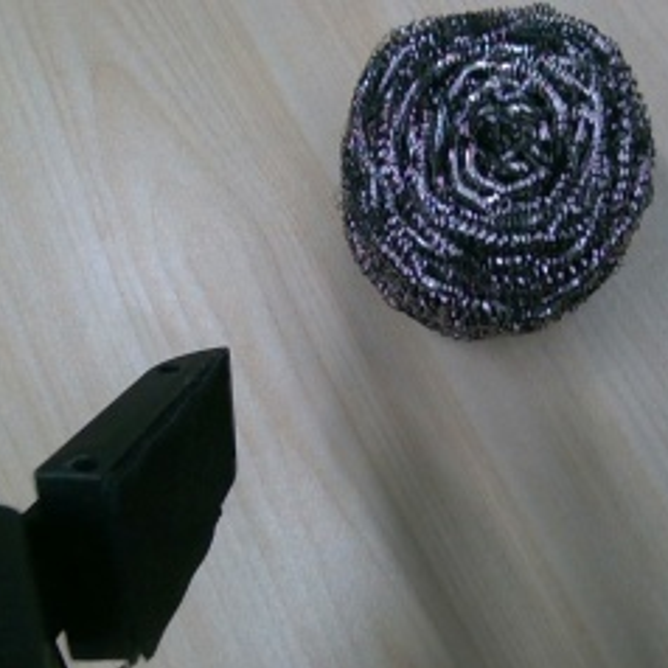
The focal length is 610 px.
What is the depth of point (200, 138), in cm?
14.8
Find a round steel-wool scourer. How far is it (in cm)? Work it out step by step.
Location: (498, 141)
Endpoints: (343, 189), (653, 155)
Span in the image = √((653 − 343)² + (189 − 155)²) = 312 px
Real span ≈ 5.4 cm
Depth = focal length × real span / span in the image = 610 × 5.4 / 312 = 10.6 cm
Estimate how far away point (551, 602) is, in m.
0.130
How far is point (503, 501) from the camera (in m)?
0.133
